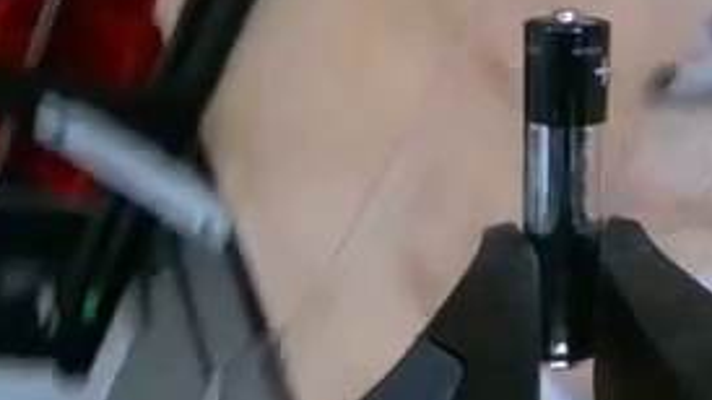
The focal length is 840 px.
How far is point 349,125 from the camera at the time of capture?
18.48 inches

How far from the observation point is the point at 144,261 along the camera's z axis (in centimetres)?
71.1

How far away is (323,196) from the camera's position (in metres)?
0.485

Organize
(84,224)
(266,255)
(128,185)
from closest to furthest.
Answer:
(266,255) < (128,185) < (84,224)

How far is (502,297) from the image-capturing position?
82 mm

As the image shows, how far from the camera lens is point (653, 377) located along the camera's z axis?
0.221 feet

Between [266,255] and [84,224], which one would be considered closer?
[266,255]

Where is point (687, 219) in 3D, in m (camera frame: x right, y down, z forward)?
(0.113, 0.007, 0.277)

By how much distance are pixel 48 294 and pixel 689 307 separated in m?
0.739

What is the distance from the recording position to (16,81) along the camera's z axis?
1.922 ft

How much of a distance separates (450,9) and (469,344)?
35.0 cm

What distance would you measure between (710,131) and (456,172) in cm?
13.7

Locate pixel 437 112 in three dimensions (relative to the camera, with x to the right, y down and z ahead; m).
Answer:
(0.040, -0.042, 0.403)

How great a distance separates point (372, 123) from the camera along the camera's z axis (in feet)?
1.481

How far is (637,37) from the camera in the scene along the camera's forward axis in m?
0.303

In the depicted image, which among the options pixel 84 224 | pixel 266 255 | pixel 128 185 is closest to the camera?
pixel 266 255

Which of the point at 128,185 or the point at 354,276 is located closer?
the point at 354,276

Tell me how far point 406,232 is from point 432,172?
0.033 meters

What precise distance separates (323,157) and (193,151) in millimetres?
190

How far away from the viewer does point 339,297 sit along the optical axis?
1.508ft

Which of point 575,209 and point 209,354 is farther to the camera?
point 209,354

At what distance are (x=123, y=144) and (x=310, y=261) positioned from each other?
199mm

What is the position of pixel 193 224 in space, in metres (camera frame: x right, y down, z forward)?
(-0.108, 0.015, 0.604)
